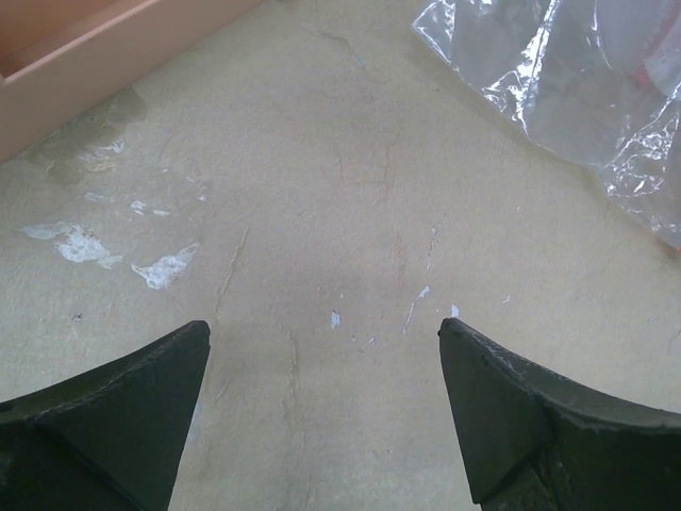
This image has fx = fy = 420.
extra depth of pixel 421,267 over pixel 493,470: 13.8 cm
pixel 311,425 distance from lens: 20.5 cm
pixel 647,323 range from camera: 28.1 cm
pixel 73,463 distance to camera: 7.3 cm
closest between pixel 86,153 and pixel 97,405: Pixel 97,405
